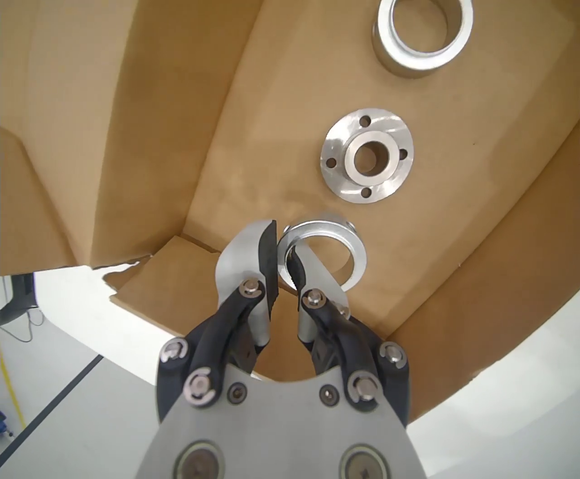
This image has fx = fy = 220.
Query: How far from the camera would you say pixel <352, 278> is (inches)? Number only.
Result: 4.7
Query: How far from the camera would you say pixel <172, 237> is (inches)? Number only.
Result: 6.7
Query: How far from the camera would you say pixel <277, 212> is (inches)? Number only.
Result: 6.4
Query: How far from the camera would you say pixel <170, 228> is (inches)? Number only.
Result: 6.4
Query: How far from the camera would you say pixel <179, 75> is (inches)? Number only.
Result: 3.9
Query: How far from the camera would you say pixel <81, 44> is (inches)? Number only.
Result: 3.8
